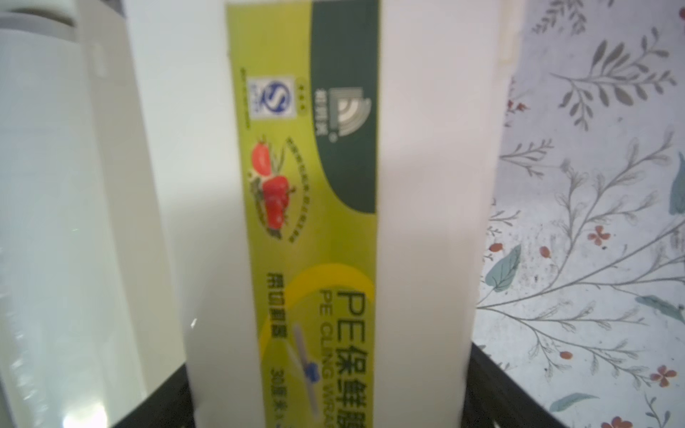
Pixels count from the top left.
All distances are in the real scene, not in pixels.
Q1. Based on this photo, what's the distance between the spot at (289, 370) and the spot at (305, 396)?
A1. 0.009 m

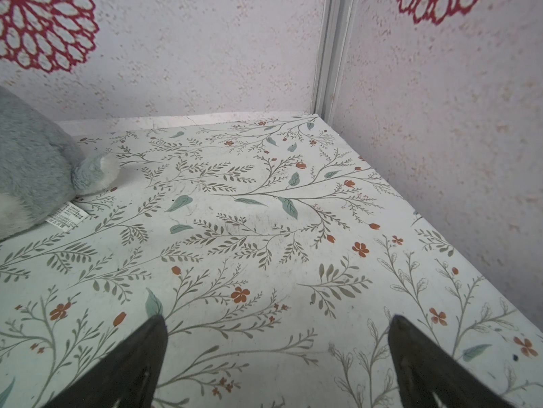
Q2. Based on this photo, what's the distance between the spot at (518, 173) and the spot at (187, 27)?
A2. 0.470 m

